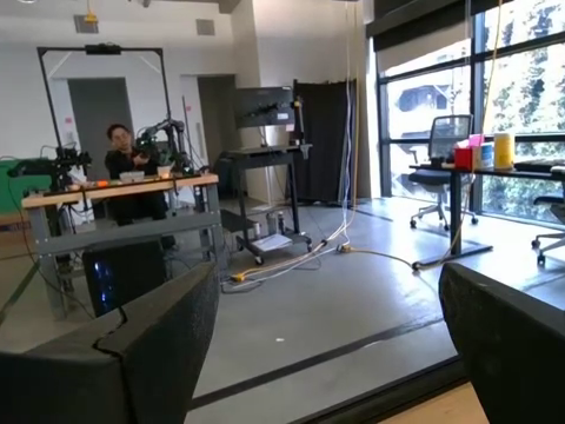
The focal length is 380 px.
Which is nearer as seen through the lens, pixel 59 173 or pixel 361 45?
pixel 59 173

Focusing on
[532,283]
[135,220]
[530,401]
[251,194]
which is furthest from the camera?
[251,194]

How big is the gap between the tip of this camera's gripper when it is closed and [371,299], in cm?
228.4

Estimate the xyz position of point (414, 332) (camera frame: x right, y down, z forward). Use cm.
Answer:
(67.2, 61.1, 189.2)

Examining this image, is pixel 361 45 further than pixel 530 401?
Yes

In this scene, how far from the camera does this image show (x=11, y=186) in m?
3.601

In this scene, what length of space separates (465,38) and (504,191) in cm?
143.9

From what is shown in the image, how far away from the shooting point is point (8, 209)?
3.781 meters

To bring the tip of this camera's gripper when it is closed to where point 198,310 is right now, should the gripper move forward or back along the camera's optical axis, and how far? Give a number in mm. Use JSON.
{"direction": "back", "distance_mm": 21}

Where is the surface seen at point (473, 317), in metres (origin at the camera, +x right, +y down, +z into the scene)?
(0.045, 0.025, 0.087)

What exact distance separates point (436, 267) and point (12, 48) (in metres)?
4.477

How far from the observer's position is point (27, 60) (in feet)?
13.029

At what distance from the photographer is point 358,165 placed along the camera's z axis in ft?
14.626

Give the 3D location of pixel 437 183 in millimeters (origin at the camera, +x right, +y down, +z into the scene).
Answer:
(1200, -223, 2901)

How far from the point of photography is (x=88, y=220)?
2746mm

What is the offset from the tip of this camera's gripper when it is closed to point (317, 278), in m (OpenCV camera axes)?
(0.231, 0.445, 2.550)

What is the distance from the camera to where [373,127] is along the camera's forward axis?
4.341 metres

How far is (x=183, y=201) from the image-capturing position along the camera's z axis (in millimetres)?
2830

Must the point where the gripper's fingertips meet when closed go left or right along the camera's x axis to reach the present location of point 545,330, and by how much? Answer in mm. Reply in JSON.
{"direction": "right", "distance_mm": 32}

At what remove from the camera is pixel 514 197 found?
3.323 meters

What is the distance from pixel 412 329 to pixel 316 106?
2.912m

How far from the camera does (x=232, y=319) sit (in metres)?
2.234

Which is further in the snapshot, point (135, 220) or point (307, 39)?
point (307, 39)

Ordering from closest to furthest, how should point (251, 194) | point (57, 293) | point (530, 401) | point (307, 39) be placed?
point (530, 401) → point (57, 293) → point (307, 39) → point (251, 194)

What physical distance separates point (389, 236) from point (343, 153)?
1.285 m

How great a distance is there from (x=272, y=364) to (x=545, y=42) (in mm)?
3159

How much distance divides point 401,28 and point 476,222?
2.183 m
